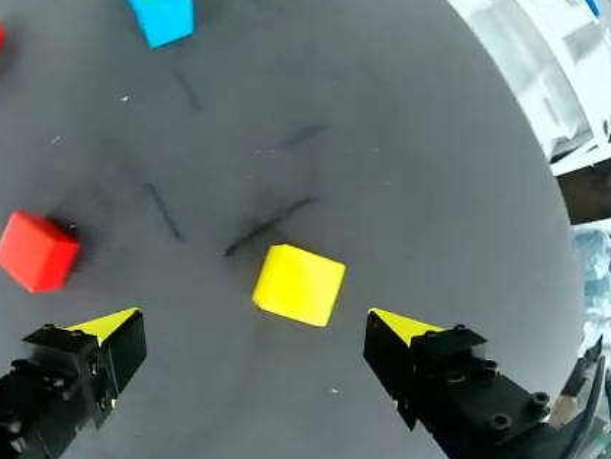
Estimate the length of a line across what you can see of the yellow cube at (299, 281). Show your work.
Physical span ~ 2.9 cm
Edge pixels: (288, 316), (309, 253)
Apparent span = sqrt((309 - 288)**2 + (316 - 253)**2) = 66 px
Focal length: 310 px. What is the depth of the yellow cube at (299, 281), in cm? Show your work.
Distance = focal length * physical span / apparent span = 310 * 2.9 / 66 = 13.6 cm
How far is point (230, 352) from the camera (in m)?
0.148
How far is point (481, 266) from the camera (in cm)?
18.2
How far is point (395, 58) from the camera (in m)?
0.199
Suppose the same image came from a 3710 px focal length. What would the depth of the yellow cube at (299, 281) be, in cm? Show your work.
Distance = focal length * physical span / apparent span = 3710 * 2.9 / 66 = 163.0 cm
